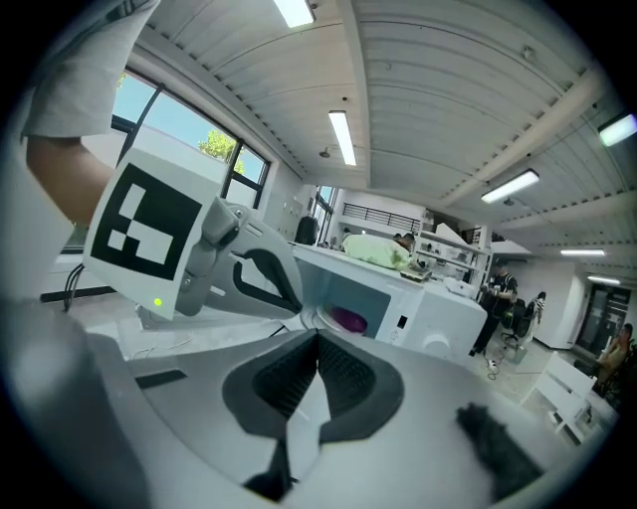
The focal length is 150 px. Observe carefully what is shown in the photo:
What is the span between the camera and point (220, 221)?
0.302ft

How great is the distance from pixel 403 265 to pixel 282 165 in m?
3.54

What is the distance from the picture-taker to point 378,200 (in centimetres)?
372.6

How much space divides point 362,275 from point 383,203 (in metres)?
4.02

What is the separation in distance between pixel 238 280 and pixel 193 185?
0.09 metres

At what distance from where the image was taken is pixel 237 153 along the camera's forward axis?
2173 mm

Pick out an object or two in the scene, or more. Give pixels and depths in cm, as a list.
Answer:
- food [348,319]: 39.9 cm

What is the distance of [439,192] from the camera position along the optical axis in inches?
101.95

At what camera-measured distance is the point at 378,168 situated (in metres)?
2.59

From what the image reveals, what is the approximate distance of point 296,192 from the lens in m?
3.79

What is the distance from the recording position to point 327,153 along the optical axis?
215.3cm

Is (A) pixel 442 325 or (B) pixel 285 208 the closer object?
(A) pixel 442 325

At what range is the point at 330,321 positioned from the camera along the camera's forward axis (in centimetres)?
41.4

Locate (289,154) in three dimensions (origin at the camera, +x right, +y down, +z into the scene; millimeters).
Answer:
(-677, -2230, 2981)

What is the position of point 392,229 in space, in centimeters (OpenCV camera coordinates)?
(189.7, -63.6, 363.2)

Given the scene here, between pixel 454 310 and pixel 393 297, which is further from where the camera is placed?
pixel 393 297

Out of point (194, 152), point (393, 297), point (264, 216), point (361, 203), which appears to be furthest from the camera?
point (361, 203)

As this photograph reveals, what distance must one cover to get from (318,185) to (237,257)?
158.34 inches
